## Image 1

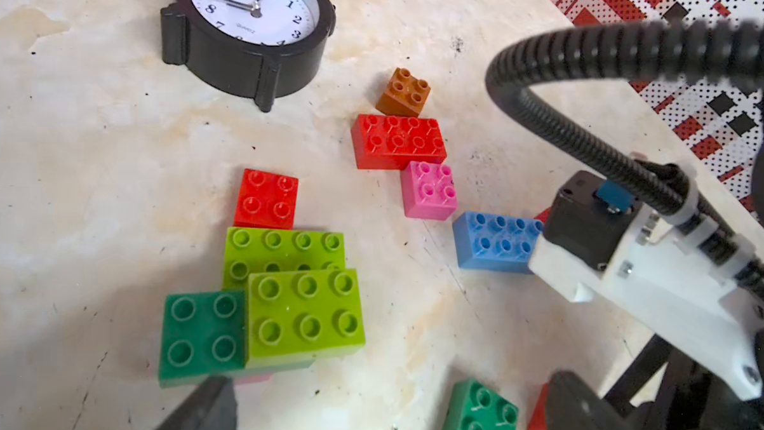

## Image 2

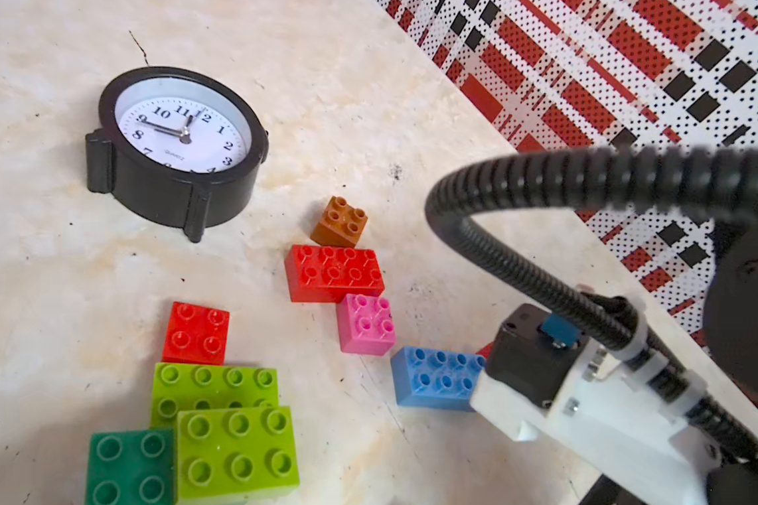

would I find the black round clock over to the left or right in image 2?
Left.

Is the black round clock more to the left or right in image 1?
Left.

